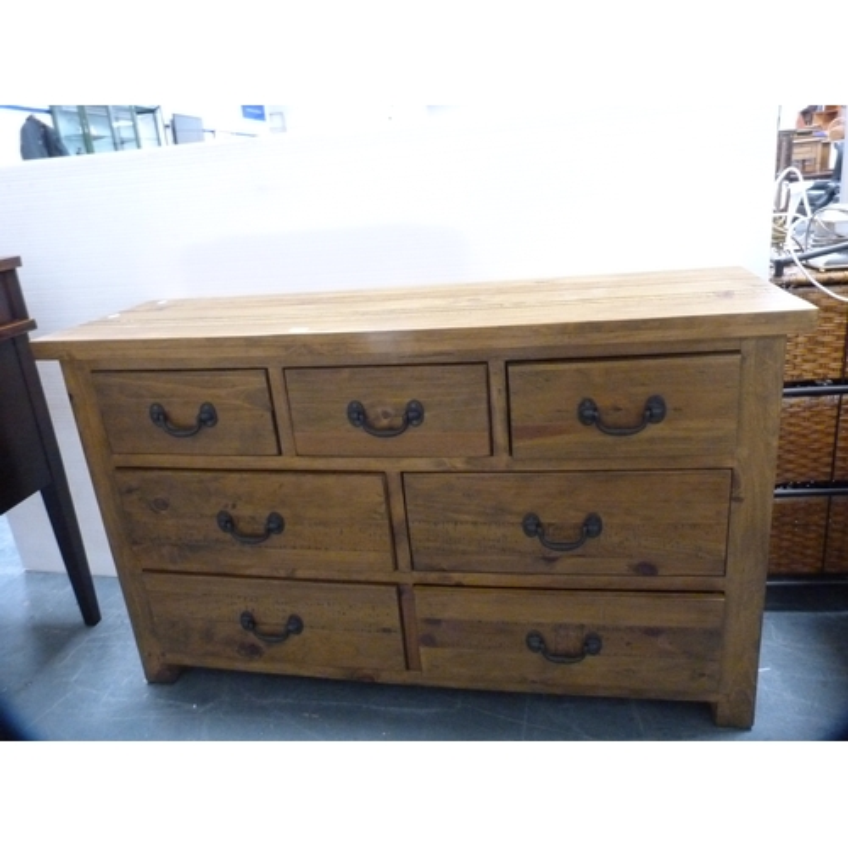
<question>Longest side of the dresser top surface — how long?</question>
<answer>1.52 meters</answer>
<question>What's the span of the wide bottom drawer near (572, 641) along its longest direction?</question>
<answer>0.60 meters</answer>
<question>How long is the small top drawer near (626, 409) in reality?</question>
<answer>0.41 meters</answer>
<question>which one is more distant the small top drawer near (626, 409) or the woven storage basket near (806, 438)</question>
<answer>the woven storage basket</answer>
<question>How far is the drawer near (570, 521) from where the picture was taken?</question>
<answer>1.83 meters</answer>
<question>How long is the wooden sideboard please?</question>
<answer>1.31 meters</answer>
